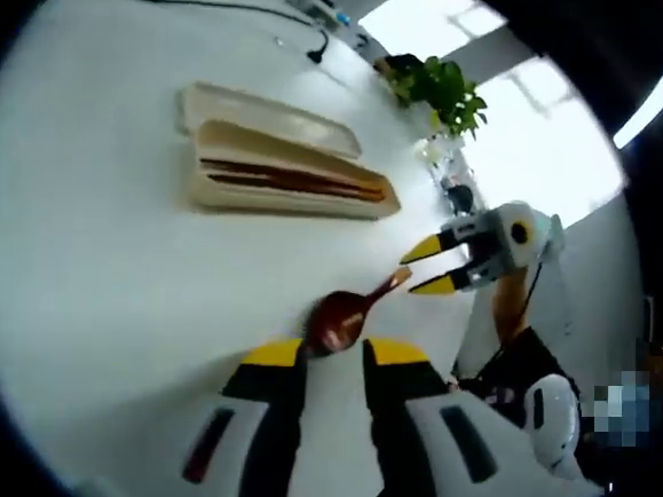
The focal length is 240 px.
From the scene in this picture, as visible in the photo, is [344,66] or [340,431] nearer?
[340,431]

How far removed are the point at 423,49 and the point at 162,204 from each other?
3.538 metres

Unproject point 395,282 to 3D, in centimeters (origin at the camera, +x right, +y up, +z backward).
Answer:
(6.5, -3.4, -23.5)

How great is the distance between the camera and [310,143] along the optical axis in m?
0.228

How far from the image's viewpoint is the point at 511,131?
5.905 feet

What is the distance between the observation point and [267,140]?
155 mm

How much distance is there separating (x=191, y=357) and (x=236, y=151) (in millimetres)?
130

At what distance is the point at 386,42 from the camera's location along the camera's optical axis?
96.04 inches

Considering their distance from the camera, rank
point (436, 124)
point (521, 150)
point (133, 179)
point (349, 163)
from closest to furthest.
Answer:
point (133, 179), point (349, 163), point (436, 124), point (521, 150)

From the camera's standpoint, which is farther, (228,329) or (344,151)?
(344,151)

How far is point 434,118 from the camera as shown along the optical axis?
0.761 meters

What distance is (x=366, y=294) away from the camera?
0.198 meters

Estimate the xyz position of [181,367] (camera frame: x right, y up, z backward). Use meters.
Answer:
(-0.066, -0.053, -0.081)

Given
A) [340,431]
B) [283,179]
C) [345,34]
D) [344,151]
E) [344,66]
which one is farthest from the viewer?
[345,34]

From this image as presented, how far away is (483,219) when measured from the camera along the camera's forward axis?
0.237 meters

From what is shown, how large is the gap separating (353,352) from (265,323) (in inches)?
2.94

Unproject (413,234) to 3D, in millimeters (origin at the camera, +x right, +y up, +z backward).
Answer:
(125, 21, -349)

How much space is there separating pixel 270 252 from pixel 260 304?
0.034m

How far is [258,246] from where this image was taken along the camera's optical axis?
0.139 m

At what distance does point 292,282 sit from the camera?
0.149 meters

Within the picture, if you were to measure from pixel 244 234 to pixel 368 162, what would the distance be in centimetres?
24.7

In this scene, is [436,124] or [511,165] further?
[511,165]

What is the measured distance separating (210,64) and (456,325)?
1.638 ft
